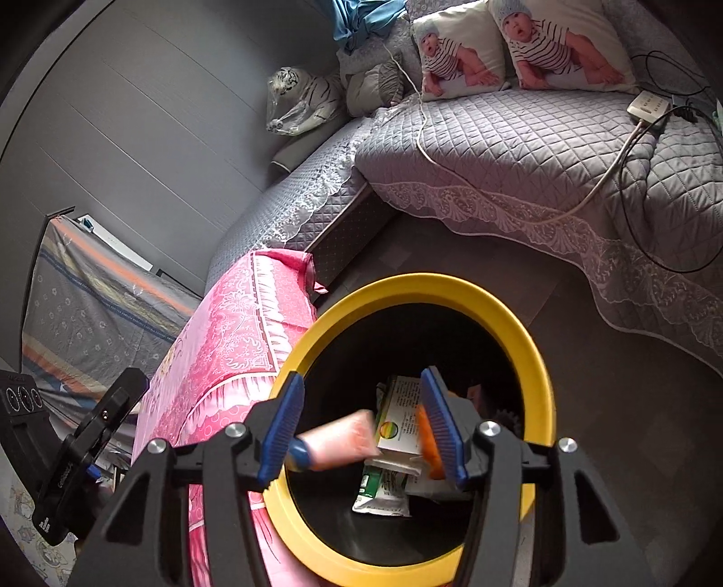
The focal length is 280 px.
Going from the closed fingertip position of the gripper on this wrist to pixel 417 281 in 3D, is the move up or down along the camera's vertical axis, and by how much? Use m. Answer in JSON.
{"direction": "up", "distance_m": 0.059}

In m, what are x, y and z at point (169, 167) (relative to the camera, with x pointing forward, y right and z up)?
(1.400, -1.328, 0.969)

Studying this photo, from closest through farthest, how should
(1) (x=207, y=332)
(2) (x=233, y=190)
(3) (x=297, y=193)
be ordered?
(1) (x=207, y=332) < (3) (x=297, y=193) < (2) (x=233, y=190)

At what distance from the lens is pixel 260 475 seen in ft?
0.21

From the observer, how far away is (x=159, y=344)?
4.583 feet

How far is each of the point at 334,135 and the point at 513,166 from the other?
1343 mm

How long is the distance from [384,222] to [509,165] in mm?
842

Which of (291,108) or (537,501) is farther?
(291,108)

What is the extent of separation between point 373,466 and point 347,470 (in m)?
0.04

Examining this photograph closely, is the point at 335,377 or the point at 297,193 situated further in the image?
the point at 297,193

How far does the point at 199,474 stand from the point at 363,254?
127.8cm

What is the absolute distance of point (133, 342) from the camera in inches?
51.23

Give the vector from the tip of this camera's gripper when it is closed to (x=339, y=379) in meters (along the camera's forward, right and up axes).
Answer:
(0.187, -0.027, -0.047)

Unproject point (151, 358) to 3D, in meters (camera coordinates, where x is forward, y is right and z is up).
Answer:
(1.400, -1.359, -0.328)

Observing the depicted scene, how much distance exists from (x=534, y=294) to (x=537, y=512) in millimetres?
718

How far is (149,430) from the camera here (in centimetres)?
50.6

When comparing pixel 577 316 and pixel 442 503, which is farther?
pixel 577 316

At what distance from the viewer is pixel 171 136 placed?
1298mm

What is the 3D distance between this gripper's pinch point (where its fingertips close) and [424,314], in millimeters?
137

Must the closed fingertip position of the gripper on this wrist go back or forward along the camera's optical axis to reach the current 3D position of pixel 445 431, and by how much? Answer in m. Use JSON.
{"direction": "back", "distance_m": 0.045}

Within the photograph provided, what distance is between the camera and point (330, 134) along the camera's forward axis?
4.889 feet

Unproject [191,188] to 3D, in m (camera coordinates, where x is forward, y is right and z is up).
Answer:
(1.549, -1.190, 0.831)

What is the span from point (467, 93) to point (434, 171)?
1.322 ft

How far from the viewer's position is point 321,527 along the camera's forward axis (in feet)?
0.66

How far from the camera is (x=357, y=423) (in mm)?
262

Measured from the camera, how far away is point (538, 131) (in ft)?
1.22

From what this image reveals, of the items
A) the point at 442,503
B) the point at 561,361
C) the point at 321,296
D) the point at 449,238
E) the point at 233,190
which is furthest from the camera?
the point at 233,190
